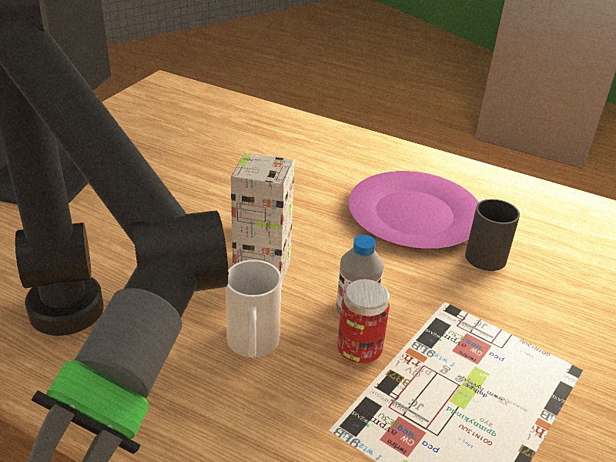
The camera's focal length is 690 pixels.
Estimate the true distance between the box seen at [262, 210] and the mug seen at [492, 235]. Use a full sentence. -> The box seen at [262, 210] and the mug seen at [492, 235] sit about 358 mm from each other.
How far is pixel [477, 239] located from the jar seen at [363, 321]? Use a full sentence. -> The estimated distance from the jar seen at [363, 321] to pixel [477, 239] is 298 mm.
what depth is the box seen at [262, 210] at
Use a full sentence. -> The box seen at [262, 210] appears at a camera distance of 951 mm.
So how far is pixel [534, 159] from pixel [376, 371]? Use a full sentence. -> The direct distance between pixel [534, 159] and pixel [376, 371] works out to 2052 mm.
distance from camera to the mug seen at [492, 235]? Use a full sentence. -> The depth at the mug seen at [492, 235] is 1047 mm.
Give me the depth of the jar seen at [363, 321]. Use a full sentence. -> From the lens, the jar seen at [363, 321] is about 865 mm away.
